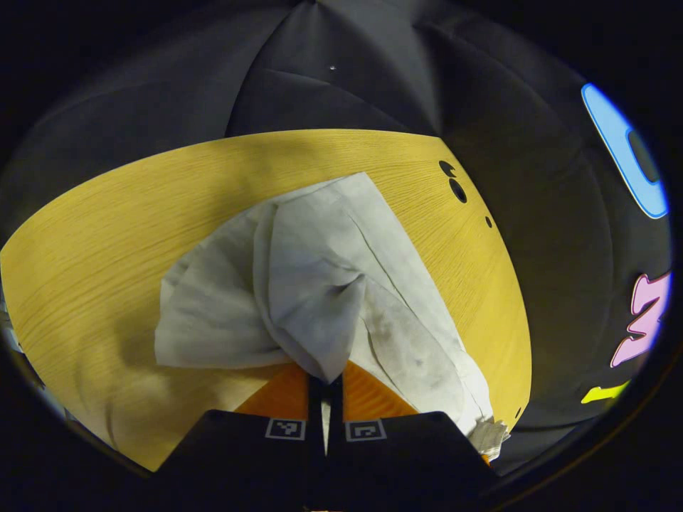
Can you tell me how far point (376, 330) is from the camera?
0.176m

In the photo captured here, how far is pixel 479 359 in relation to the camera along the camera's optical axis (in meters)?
0.279

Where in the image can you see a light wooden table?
[109, 234]

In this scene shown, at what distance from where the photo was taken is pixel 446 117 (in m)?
0.339

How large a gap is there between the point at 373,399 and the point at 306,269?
0.355 ft

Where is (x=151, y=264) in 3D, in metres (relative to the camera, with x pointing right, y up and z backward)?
(-0.124, -0.006, -0.111)

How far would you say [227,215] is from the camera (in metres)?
0.149

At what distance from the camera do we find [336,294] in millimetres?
163

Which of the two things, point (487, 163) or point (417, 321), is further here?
point (487, 163)

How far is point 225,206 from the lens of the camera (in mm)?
150

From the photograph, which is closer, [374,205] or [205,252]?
[205,252]

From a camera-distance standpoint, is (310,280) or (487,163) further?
(487,163)

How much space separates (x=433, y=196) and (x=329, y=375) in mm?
303

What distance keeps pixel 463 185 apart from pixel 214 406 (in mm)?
520

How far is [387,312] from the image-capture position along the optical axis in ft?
0.602

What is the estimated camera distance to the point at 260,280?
14.5cm

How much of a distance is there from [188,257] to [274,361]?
3.86 inches

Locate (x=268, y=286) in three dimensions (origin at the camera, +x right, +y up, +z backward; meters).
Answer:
(-0.049, -0.023, -0.146)
